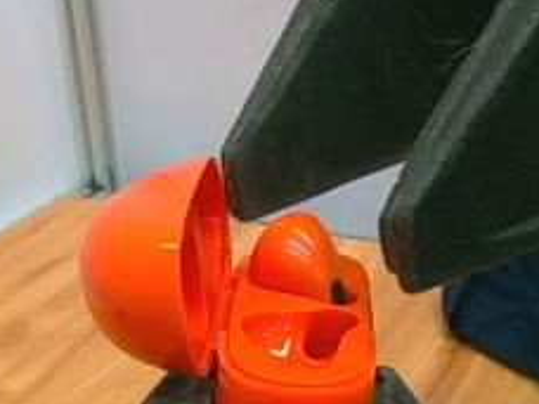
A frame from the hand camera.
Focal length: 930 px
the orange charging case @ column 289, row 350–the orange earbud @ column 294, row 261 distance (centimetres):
1.9
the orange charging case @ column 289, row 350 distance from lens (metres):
0.118
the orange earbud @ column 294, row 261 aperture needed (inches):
0.5
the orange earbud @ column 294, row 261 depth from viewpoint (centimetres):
13.2
